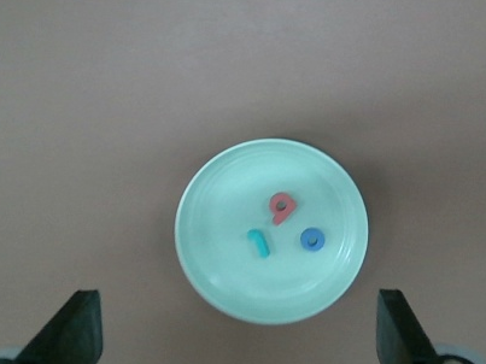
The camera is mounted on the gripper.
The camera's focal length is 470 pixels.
Are the gripper fingertips closer than 200 mm to the pale green plate seen at (x=205, y=204)?
no

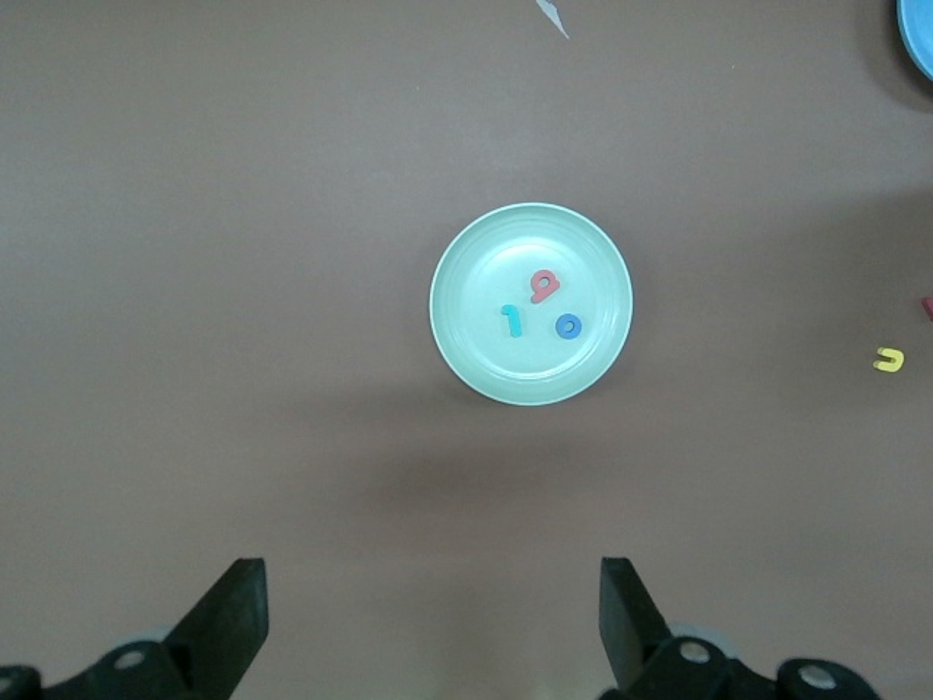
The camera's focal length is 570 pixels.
Are the gripper fingertips closer than 300 mm to the green plate seen at (x=474, y=247)?
no

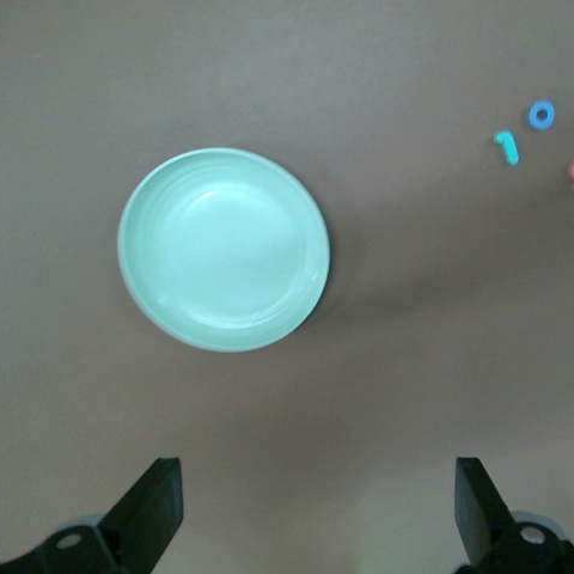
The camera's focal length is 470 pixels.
Are the gripper fingertips closer than 180 mm to the green plate seen at (x=224, y=250)?
no

